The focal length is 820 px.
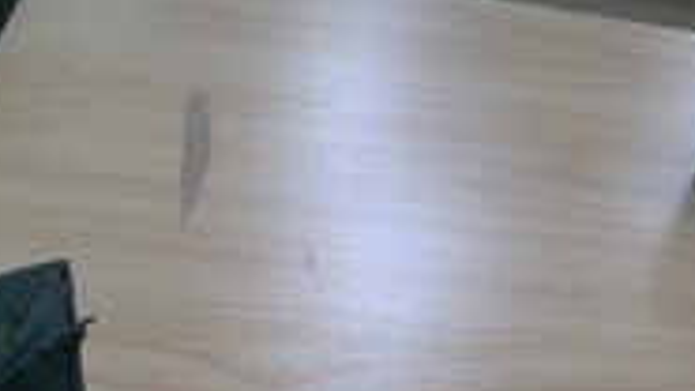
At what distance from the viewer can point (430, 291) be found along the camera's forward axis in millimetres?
238

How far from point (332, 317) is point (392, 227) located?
0.055 m

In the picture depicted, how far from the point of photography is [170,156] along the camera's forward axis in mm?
276

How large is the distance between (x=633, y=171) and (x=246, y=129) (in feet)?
0.531

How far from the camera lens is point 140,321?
7.98 inches

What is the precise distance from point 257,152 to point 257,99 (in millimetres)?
42

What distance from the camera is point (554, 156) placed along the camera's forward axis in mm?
339

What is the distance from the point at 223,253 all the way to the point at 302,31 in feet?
0.627

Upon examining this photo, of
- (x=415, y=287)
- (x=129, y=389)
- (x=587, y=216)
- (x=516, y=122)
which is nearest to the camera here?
(x=129, y=389)

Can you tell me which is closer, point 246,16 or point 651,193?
point 651,193

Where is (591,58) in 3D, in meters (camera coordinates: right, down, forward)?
(0.133, -0.074, 0.457)

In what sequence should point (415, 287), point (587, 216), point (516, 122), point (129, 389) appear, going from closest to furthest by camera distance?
1. point (129, 389)
2. point (415, 287)
3. point (587, 216)
4. point (516, 122)

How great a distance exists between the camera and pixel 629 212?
31.0 cm

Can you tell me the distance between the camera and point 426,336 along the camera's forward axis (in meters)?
0.220

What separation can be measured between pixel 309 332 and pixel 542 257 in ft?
0.309

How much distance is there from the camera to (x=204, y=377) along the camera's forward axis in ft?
0.622

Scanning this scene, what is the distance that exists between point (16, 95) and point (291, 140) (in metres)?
0.097

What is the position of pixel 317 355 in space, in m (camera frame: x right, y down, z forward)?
(-0.008, 0.041, 0.204)

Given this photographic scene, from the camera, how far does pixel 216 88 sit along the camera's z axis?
1.072 ft

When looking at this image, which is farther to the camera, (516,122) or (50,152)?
(516,122)

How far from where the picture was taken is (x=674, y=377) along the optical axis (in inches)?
8.91

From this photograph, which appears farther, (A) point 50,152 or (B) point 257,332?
(A) point 50,152

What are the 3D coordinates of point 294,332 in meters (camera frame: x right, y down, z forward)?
(-0.014, 0.036, 0.210)
